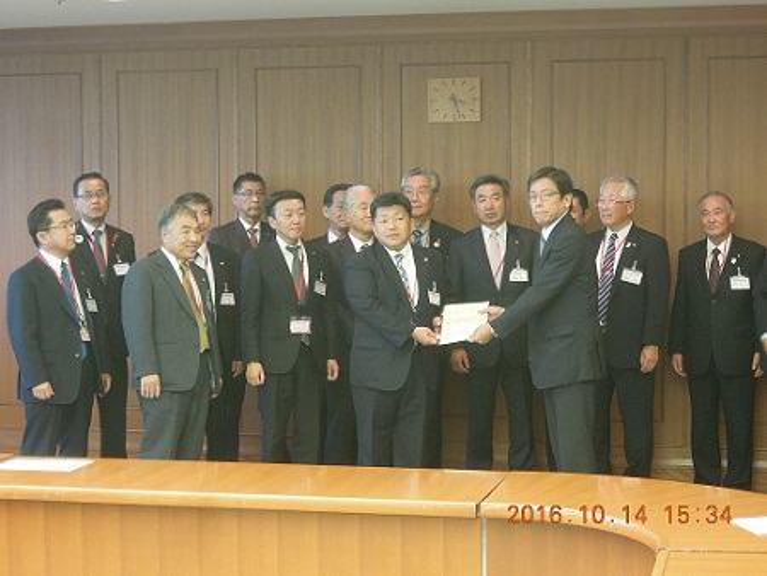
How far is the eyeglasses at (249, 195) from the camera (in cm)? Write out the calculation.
Edges: (236, 194), (266, 195)
Actual size ≈ 16.4 cm
Size in the image = sqrt((266 - 236)^2 + (195 - 194)^2) = 30 px
Focal length ≈ 1710 px
Distance from the camera = focal length * actual size / size in the image = 1710 * 16.4 / 30 = 934.8 cm
